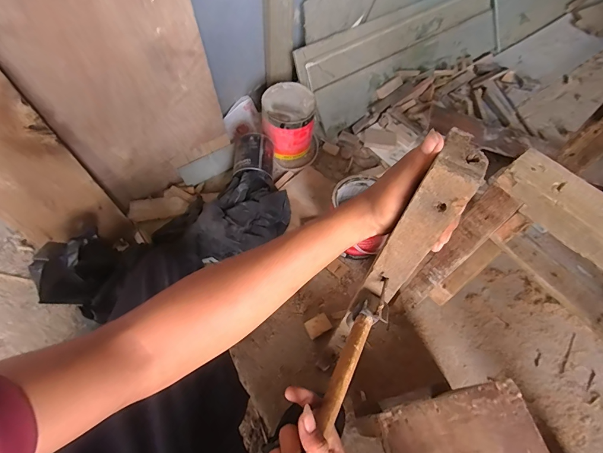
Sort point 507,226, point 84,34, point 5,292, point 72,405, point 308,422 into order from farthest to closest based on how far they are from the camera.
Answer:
point 5,292 > point 84,34 > point 507,226 > point 308,422 > point 72,405

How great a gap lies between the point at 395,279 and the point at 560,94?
1362 millimetres

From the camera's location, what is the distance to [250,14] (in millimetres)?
835

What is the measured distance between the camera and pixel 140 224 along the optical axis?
892mm

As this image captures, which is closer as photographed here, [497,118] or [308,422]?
[308,422]

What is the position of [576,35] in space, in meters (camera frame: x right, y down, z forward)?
(1.125, -0.782, 1.423)

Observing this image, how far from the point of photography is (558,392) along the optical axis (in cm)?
74.1

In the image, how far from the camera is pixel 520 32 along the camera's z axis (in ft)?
4.569

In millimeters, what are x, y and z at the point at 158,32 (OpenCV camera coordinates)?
(-298, -401, 697)

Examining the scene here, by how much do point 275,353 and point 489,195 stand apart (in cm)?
54.8

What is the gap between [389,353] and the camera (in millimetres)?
773

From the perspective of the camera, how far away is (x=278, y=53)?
3.170 feet

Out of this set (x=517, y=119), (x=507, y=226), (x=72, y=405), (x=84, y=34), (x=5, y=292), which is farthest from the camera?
(x=517, y=119)

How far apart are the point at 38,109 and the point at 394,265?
0.715 m

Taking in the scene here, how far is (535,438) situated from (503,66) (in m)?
1.269

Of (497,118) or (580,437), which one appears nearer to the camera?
(580,437)

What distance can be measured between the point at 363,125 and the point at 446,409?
2.718 feet

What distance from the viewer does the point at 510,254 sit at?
597 millimetres

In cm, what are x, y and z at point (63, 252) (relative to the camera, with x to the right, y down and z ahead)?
(-47.6, 5.3, 66.3)

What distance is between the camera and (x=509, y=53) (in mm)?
1345

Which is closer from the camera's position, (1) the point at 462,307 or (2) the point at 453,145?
(2) the point at 453,145

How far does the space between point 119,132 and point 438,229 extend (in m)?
0.755

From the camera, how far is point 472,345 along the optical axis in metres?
0.779
